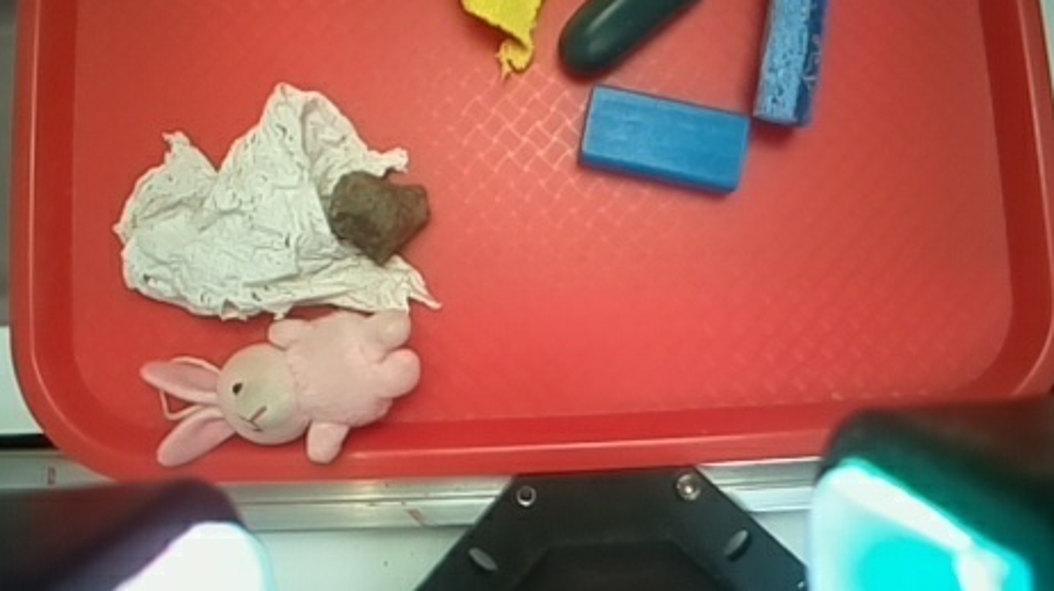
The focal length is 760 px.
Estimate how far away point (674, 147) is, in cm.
28.2
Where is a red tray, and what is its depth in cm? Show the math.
Location: (881, 270)
Opposite edges: (15, 123), (1047, 69)
Size in the image = sqrt((1047 - 15)^2 + (123 - 69)^2) = 1033 px
Physical size ≈ 40.8 cm
Depth = focal length * physical size / size in the image = 760 * 40.8 / 1033 = 30.0 cm
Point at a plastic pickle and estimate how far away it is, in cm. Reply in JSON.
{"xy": [637, 5], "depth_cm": 28.5}
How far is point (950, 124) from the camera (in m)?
0.299
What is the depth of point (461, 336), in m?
0.291
